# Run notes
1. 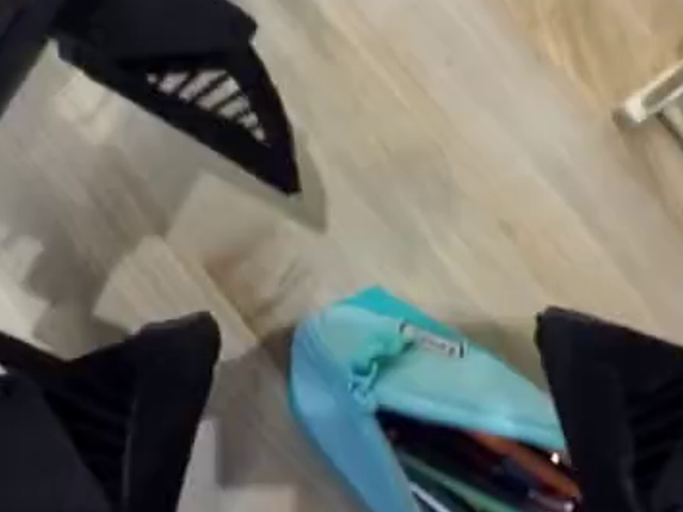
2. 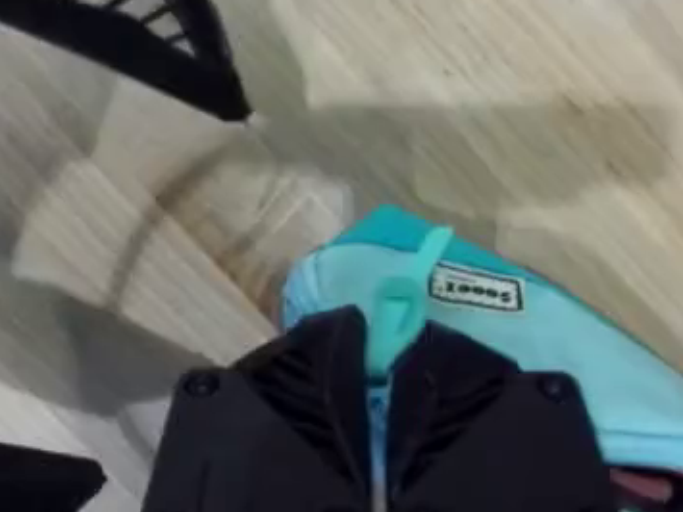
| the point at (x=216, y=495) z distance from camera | 0.132 metres |
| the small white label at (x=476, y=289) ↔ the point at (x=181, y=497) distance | 0.113 metres |
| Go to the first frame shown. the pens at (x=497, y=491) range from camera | 0.328 metres |
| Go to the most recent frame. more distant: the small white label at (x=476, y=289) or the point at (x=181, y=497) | The small white label at (x=476, y=289) |
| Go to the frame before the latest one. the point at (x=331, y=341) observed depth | 0.306 metres |
